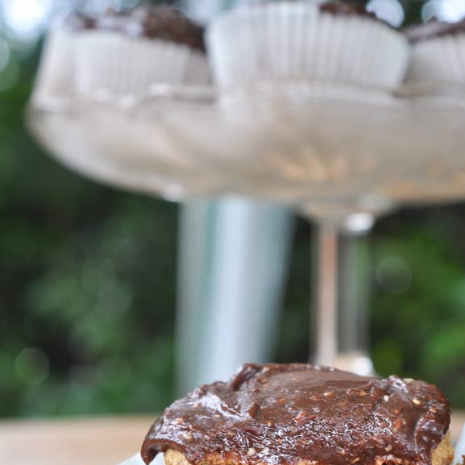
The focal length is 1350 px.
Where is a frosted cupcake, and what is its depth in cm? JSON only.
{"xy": [139, 51], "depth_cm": 46.5}
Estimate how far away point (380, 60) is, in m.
0.42
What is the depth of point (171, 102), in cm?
42.6
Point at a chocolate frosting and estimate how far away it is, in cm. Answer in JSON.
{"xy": [304, 421], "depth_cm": 30.9}
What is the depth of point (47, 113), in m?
0.47
